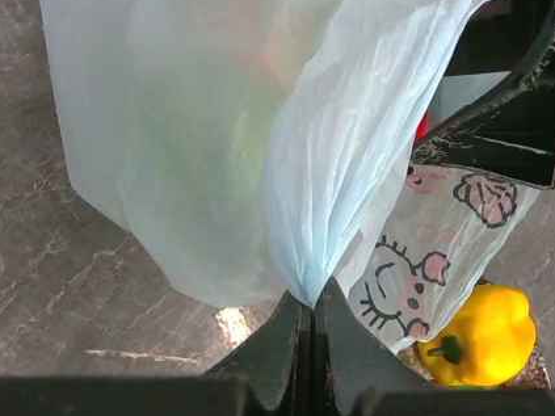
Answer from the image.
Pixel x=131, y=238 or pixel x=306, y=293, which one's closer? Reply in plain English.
Pixel x=306, y=293 is nearer the lens.
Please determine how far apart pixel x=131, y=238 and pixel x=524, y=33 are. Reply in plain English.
Looks like 10.8 in.
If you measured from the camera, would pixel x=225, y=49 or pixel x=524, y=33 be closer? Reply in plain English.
Pixel x=225, y=49 is nearer the lens.
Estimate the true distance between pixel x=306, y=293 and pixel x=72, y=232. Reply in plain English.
roughly 8.6 in
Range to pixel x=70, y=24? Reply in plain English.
Its depth is about 11.1 in.
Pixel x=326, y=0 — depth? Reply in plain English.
Depth: 7.5 in.
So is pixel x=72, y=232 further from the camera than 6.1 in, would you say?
yes
